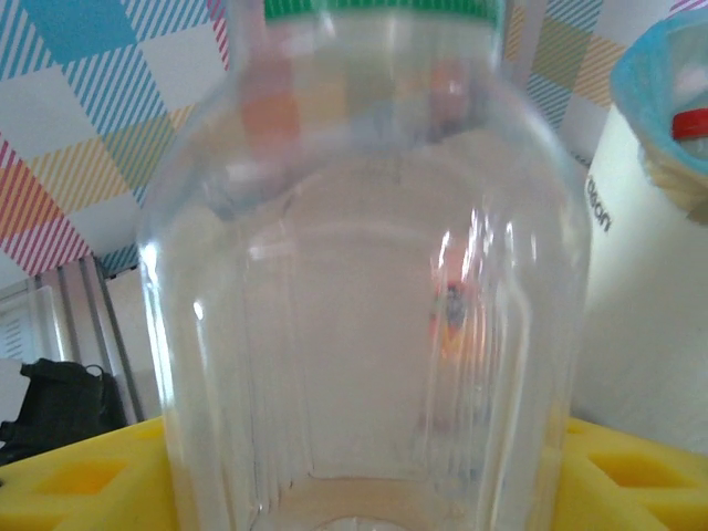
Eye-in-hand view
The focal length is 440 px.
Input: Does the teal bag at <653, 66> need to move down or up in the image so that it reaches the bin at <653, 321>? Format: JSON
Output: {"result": "down"}
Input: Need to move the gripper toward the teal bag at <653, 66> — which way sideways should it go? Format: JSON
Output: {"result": "right"}
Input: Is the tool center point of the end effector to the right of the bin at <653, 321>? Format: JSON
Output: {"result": false}
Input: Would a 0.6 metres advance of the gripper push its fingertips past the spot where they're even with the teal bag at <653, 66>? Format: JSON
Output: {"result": true}
